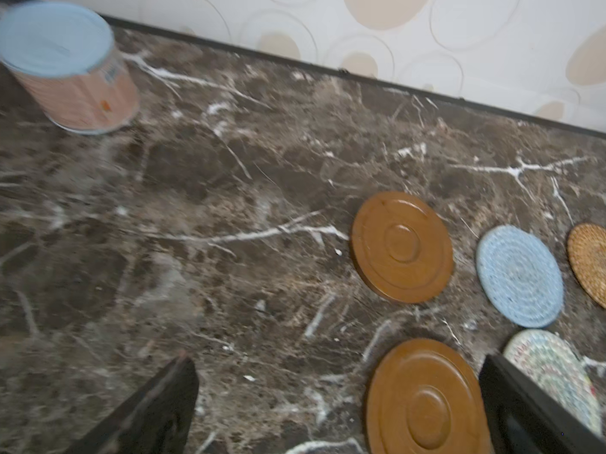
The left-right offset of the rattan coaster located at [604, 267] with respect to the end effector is 32.8 cm to the right.
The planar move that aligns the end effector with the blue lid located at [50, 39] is 22.0 cm to the left and 9.8 cm up.
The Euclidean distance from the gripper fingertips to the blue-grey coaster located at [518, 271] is 29.7 cm.
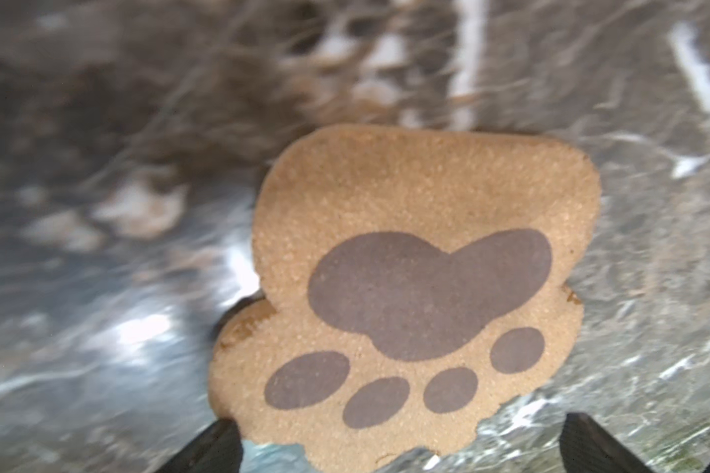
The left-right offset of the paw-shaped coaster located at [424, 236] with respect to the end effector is 0.5 cm to the right.
